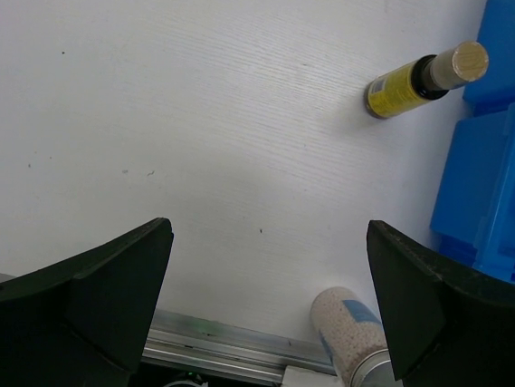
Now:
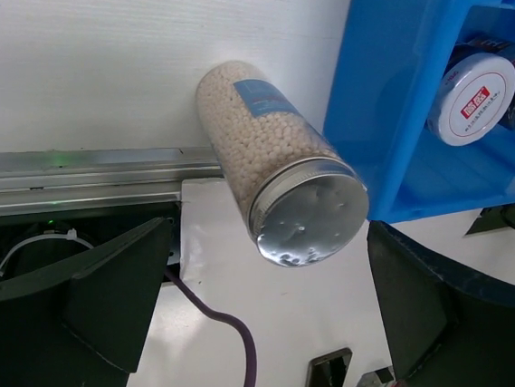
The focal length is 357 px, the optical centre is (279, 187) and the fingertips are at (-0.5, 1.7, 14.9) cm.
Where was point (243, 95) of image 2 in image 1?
[349, 308]
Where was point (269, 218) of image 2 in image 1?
[364, 385]
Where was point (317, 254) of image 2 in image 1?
out of view
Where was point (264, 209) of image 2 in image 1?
[362, 377]
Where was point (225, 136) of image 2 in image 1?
[336, 331]
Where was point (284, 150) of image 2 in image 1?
[376, 343]
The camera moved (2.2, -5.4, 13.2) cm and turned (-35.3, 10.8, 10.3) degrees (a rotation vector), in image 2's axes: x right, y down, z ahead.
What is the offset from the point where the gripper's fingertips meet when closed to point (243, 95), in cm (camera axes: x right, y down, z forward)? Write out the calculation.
Match in image 1: (349, 308)
Lens distortion: small
Without the rotation = (349, 308) rotated by (35.3, -10.8, -10.3) degrees = (279, 73)
Parallax in x = 279 - 243 = 36 px
Pixels from centre = 279 - 279 = 0 px
Depth = (focal length * move right - pixels from centre * move ahead) / parallax = (357 * 2.2 - 0 * 13.2) / 36 = (785.4 - 0) / 36 = 785.4 / 36 = 21.8 cm
Right of the camera = (x - centre x) * depth / focal length = (243 - 279) * 21.8 / 357 = -2.2 cm
Down from the camera = (y - centre y) * depth / focal length = (95 - 187) * 21.8 / 357 = -5.6 cm
From the fingertips = (right, down, depth) - fingertips = (-2.2, -5.6, 21.8) - (-0.5, 1.7, 14.9) = (-1.7, -7.3, 6.9) cm
Would closing now pinch that exact spot? no
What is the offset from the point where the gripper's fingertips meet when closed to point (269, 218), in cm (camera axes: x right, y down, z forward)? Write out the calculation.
Match in image 1: (364, 385)
Lens distortion: small
Without the rotation = (364, 385) rotated by (35.3, -10.8, -10.3) degrees = (299, 137)
Parallax in y = 137 - 218 = -81 px
Pixels from centre = 137 - 187 = -50 px
Depth = (focal length * move down - pixels from centre * move ahead) / parallax = (357 * (-5.4) - (-50) * 13.2) / (-81) = (-1927.8 - (-660)) / (-81) = -1267.8 / (-81) = 15.7 cm
Right of the camera = (x - centre x) * depth / focal length = (269 - 279) * 15.7 / 357 = -0.4 cm
Down from the camera = (y - centre y) * depth / focal length = (218 - 187) * 15.7 / 357 = 1.4 cm
From the fingertips = (right, down, depth) - fingertips = (-0.4, 1.4, 15.7) - (-0.5, 1.7, 14.9) = (0.1, -0.3, 0.8) cm
Would closing now pinch that exact spot? maybe
